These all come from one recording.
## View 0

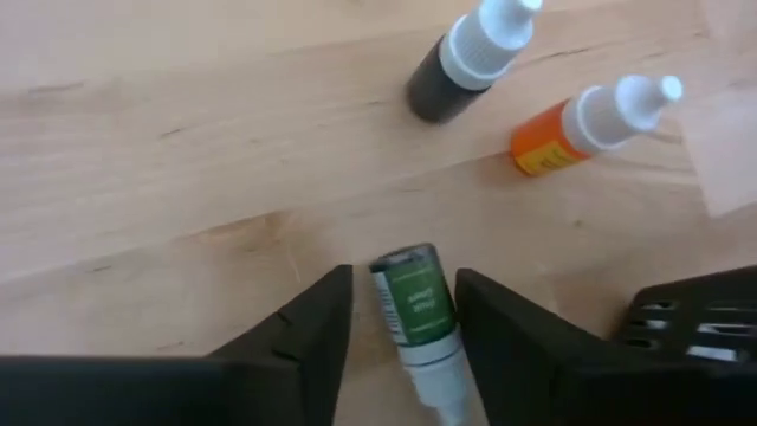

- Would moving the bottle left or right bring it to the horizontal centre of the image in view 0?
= left
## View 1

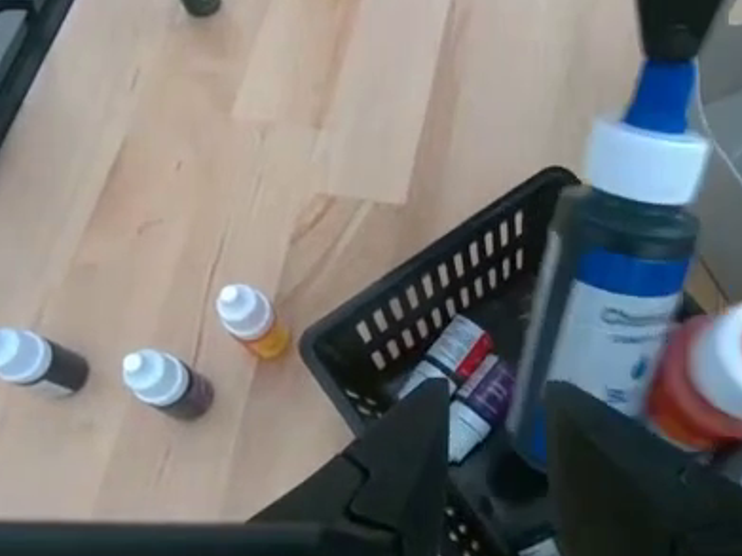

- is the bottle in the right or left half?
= left
